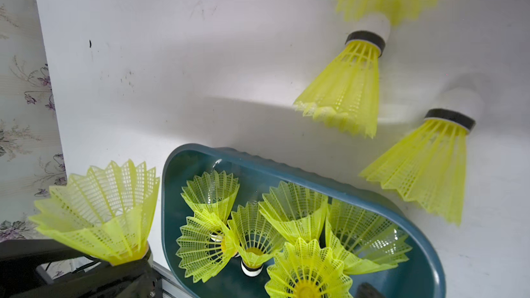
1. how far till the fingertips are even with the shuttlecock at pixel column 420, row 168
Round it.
Counting only the direction the gripper points, the shuttlecock at pixel column 420, row 168 is ahead of the jaw tips by 6 cm.
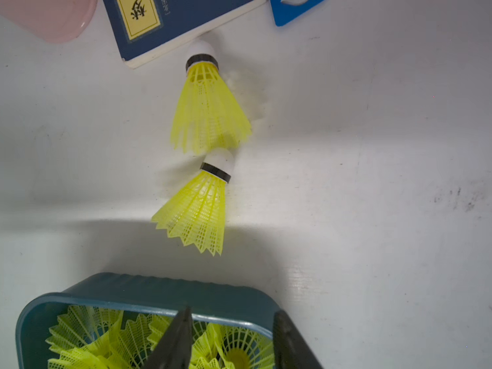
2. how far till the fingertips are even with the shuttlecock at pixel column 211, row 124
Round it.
Counting only the direction the gripper points, the shuttlecock at pixel column 211, row 124 is ahead of the jaw tips by 14 cm.
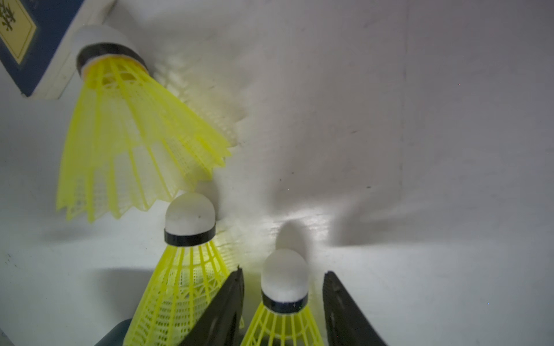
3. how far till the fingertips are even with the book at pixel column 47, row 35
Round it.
Counting only the direction the gripper points, the book at pixel column 47, row 35 is ahead of the jaw tips by 6 cm.
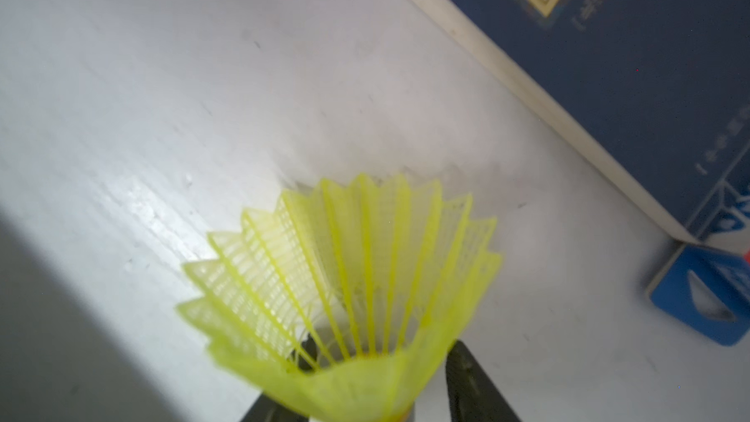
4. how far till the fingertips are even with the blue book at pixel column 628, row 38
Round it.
Counting only the direction the gripper points, the blue book at pixel column 628, row 38 is ahead of the jaw tips by 3 cm.
